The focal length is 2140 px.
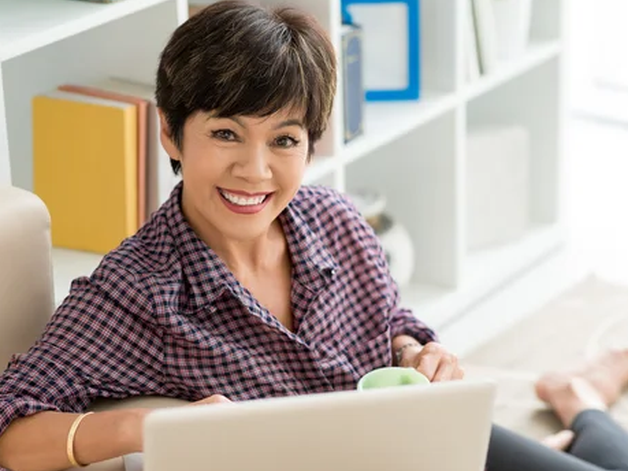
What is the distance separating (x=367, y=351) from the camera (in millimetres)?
3149

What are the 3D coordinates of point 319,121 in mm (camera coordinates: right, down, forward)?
(7, -154, 2889)

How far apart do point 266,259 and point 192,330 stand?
0.91 feet

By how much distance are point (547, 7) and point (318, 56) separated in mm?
2755

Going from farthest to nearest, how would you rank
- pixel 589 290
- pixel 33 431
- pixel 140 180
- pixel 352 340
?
pixel 589 290
pixel 140 180
pixel 352 340
pixel 33 431

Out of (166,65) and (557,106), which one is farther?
(557,106)

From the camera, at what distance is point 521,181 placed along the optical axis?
5.64 m

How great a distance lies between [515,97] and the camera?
570cm

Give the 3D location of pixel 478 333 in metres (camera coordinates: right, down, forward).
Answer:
(0.39, 0.23, 5.09)

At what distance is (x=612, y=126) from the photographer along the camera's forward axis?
23.3 feet

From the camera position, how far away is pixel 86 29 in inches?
139

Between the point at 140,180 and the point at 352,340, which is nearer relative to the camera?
the point at 352,340

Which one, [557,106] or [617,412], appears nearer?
[617,412]

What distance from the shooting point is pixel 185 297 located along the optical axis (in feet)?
9.38

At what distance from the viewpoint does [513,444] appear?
11.7 ft

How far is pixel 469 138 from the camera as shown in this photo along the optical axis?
539 cm

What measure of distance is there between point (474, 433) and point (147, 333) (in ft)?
2.30

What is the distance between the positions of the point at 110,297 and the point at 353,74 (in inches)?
69.6

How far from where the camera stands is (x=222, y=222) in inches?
114

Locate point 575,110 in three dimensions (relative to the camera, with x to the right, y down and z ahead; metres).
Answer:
(0.89, -0.43, 7.28)

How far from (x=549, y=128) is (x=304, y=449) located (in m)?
3.60

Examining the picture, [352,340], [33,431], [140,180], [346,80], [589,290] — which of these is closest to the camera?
[33,431]

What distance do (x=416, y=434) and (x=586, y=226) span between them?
391 cm
